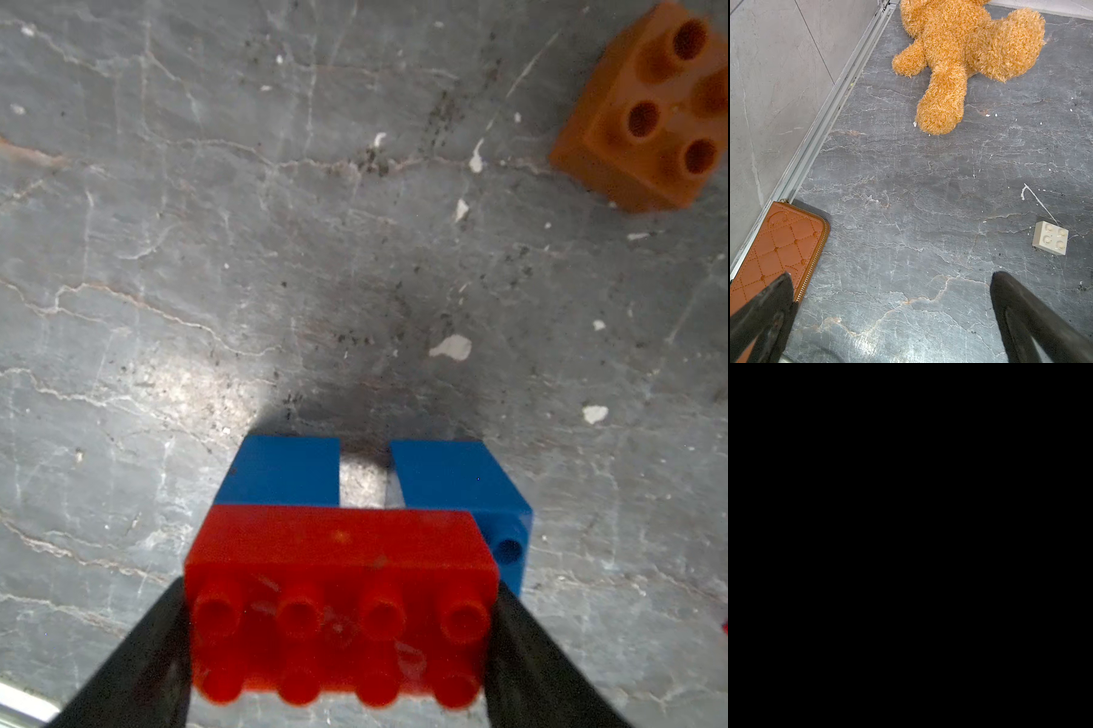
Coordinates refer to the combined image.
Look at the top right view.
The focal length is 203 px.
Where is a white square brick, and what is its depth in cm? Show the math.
Pixel: (1050, 236)
Endpoints: (1046, 250), (1056, 225)
Size in the image = √((1056 − 1046)² + (250 − 225)²) = 27 px
Actual size ≈ 3.5 cm
Distance = focal length × actual size ÷ size in the image = 203 × 3.5 ÷ 27 = 26.3 cm
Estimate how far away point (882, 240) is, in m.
0.308
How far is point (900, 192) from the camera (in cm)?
33.1
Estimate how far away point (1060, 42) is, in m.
0.399
